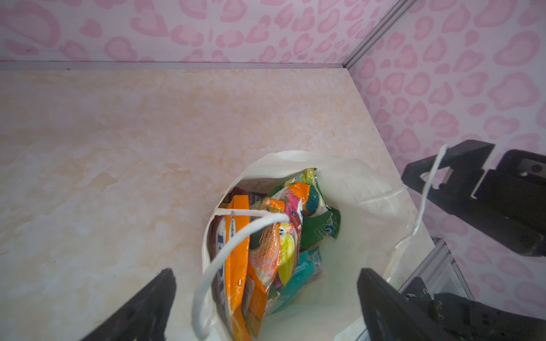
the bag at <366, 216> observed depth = 27 cm
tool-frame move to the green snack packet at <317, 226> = Right 8 cm; down 12 cm; forward 17 cm
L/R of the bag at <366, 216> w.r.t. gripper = Right
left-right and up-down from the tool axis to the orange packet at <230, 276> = Left 3 cm; down 7 cm
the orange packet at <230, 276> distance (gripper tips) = 10 cm
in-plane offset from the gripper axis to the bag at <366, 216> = Right 14 cm; down 9 cm
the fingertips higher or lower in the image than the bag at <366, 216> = Lower
